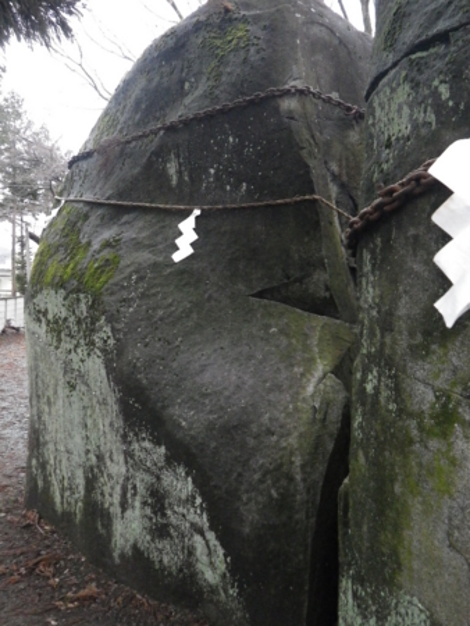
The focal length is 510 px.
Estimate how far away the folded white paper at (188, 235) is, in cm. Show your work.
Edges: (193, 210), (182, 260)
Real size ~ 27.4 cm
Size in the image = sqrt((193 - 182)**2 + (260 - 210)**2) = 51 px
Distance = focal length * real size / size in the image = 510 * 27.4 / 51 = 274.0 cm
